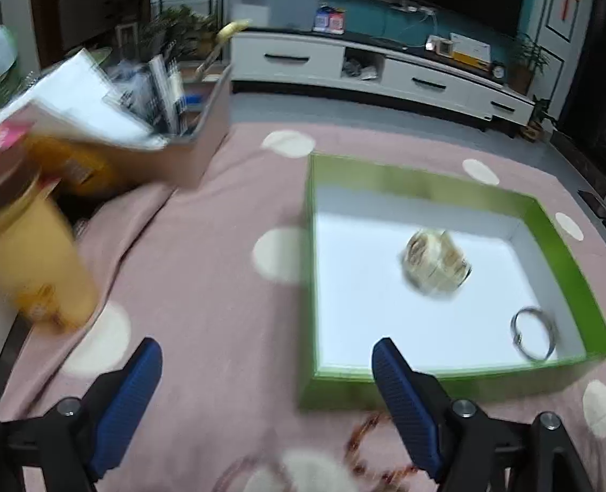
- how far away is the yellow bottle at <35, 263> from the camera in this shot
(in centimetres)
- 15.8 cm
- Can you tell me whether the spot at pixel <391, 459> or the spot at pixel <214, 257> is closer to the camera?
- the spot at pixel <391, 459>
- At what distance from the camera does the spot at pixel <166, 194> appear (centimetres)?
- 32.2 cm
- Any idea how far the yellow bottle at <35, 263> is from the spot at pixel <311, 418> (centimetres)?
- 21.0 cm
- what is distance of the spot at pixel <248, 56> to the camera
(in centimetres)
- 150.9 cm
